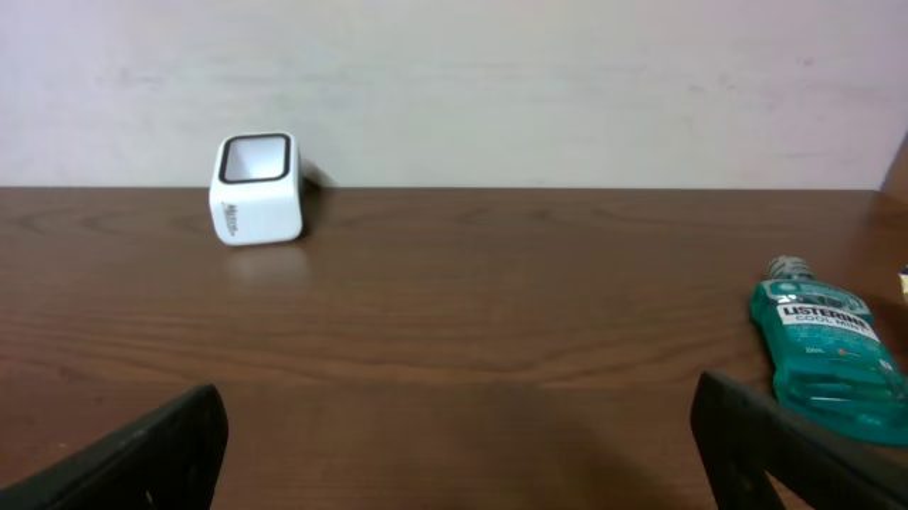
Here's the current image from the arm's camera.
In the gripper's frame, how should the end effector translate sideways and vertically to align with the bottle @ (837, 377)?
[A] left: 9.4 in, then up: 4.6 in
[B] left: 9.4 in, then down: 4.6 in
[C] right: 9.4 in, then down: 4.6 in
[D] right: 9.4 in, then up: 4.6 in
C
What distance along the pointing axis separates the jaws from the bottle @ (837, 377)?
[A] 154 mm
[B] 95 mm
A
